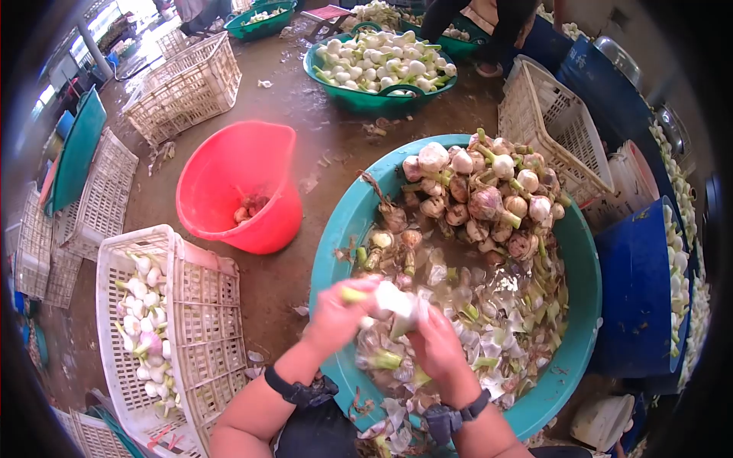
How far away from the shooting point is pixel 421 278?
505 millimetres

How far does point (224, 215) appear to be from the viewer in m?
0.574

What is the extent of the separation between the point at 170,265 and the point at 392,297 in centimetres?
38.2

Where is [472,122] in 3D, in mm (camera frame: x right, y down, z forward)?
(455, -456, 823)

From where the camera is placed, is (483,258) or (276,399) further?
(483,258)

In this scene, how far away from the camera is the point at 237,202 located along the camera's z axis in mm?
619

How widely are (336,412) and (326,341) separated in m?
0.153

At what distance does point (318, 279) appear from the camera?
14.97 inches

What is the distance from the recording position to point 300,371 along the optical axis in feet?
0.843

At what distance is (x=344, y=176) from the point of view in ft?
2.302

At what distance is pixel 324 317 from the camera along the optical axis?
0.920ft

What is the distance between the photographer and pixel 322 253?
39.7 cm

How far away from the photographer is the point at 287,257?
2.030 ft

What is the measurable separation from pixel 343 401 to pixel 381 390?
0.456ft

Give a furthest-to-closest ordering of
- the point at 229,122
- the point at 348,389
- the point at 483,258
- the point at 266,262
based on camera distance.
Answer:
the point at 229,122
the point at 266,262
the point at 483,258
the point at 348,389

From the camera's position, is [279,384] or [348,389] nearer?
[279,384]

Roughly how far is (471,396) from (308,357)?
0.228 m

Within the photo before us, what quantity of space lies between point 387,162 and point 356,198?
0.104 meters

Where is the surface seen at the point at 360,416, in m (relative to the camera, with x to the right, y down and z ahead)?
(-0.004, 0.309, 0.304)

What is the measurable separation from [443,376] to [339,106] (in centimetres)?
82.1

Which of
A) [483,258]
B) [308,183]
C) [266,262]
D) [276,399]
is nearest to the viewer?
[276,399]

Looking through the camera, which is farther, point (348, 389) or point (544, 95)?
point (544, 95)

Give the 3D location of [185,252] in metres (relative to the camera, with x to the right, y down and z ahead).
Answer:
(-0.342, 0.041, 0.357)
